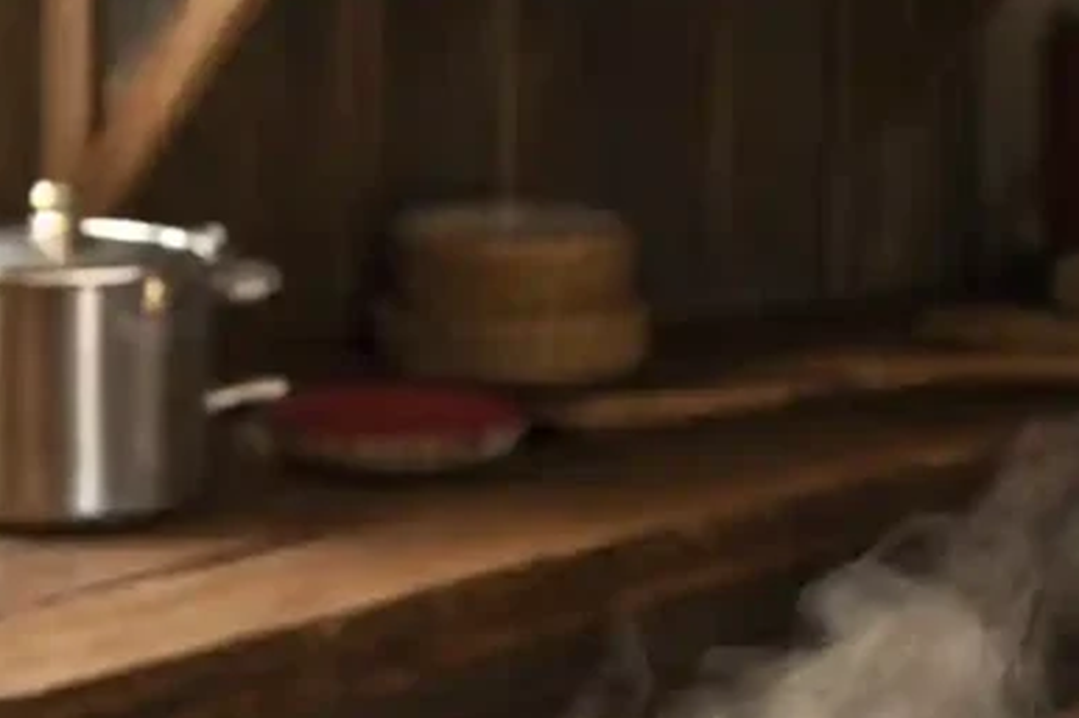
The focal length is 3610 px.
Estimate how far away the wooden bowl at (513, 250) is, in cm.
306.1
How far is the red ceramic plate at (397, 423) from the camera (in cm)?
285.5
